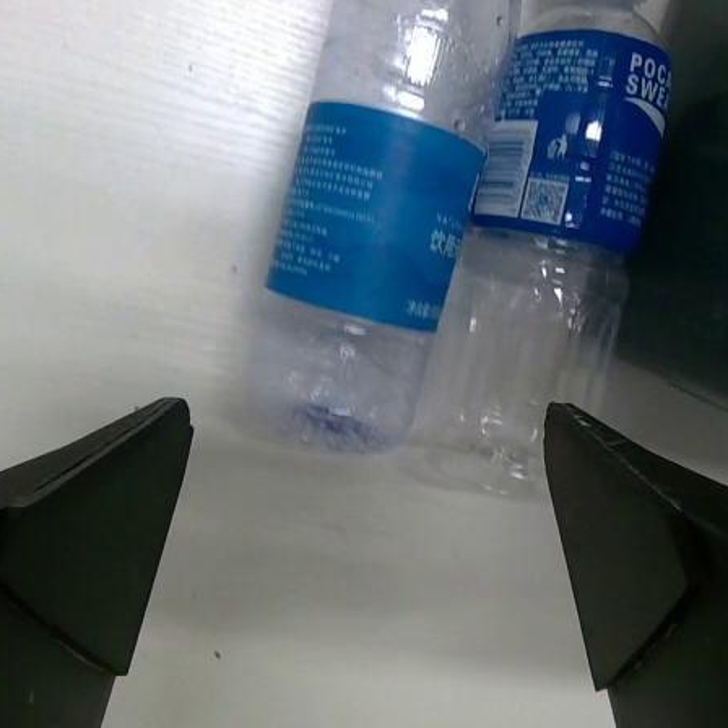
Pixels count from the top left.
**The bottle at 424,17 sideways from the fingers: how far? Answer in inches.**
0.7 to the right

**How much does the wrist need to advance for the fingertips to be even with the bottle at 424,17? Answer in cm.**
12.1

